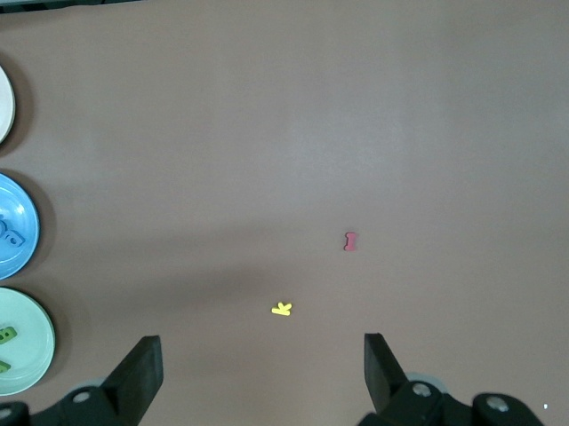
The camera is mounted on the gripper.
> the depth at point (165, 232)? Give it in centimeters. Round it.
61 cm
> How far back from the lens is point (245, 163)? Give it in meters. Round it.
0.60 m
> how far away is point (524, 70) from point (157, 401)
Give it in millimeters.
888 mm
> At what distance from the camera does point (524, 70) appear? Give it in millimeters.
586 mm
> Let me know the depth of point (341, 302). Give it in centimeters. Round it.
62 cm
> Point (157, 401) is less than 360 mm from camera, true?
No
